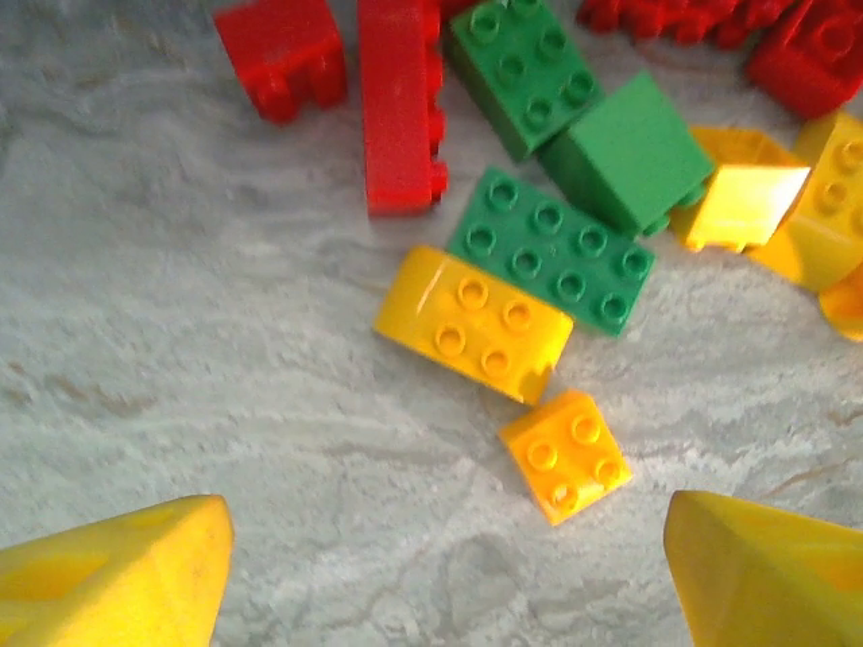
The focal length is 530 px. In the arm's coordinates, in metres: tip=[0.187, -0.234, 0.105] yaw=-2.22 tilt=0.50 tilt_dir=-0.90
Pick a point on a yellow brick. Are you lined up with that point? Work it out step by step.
Yellow brick: at (472, 324)
Going straight down, the gripper lands at: (410, 435)
Error right in the image ≈ 0.019 m
Error up in the image ≈ 0.038 m
Image right, in the arm's axes = (cos(yaw), sin(yaw)) = (cos(-2.22), sin(-2.22)) = (-0.605, -0.797)
Image up, in the arm's axes = (-sin(yaw), cos(yaw)) = (0.797, -0.605)
Move = error right × image right + error up × image up = 0.019 × (-0.605, -0.797) + 0.038 × (0.797, -0.605) = (0.019, -0.038) m
New position = tip + move = (0.187, -0.234) + (0.019, -0.038) = (0.206, -0.272) m
Length of the move = √(0.019² + (-0.038)²) = 0.042 m
Lined up (within 0.02 m)? 0.042 ≥ 0.02, so no
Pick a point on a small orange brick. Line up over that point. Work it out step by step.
Small orange brick: at (567, 454)
Going straight down, the gripper lands at: (410, 435)
Error right in the image ≈ 0.049 m
Error up in the image ≈ -0.004 m
Image right, in the arm's axes = (cos(yaw), sin(yaw)) = (cos(-2.22), sin(-2.22)) = (-0.605, -0.797)
Image up, in the arm's axes = (-sin(yaw), cos(yaw)) = (0.797, -0.605)
Move = error right × image right + error up × image up = 0.049 × (-0.605, -0.797) + (-0.004) × (0.797, -0.605) = (-0.033, -0.037) m
New position = tip + move = (0.187, -0.234) + (-0.033, -0.037) = (0.154, -0.271) m
Length of the move = √((-0.033)² + (-0.037)²) = 0.050 m
Already lined up (within 0.02 m)? 0.050 ≥ 0.02, so no
